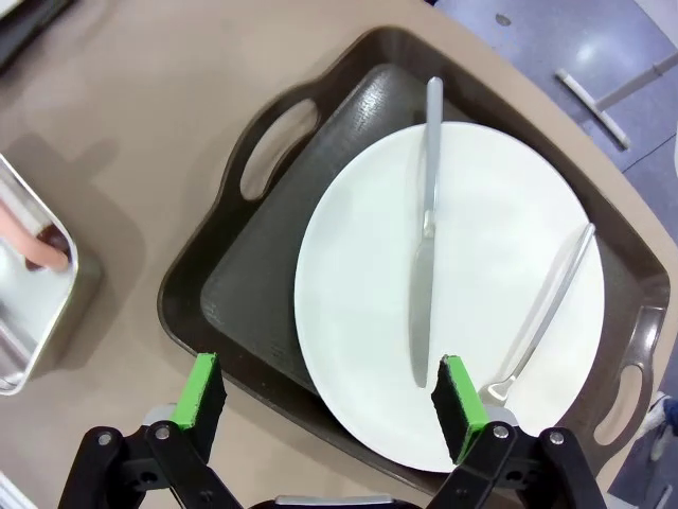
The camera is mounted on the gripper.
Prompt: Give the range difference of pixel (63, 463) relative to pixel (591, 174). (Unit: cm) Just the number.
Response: -9.4

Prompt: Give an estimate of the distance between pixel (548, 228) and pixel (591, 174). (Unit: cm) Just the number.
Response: 10.5

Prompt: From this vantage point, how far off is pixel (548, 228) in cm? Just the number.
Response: 27.9

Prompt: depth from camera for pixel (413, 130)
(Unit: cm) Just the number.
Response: 26.2

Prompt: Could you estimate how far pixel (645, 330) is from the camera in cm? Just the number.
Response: 29.5

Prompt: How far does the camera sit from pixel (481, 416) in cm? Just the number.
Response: 9.9

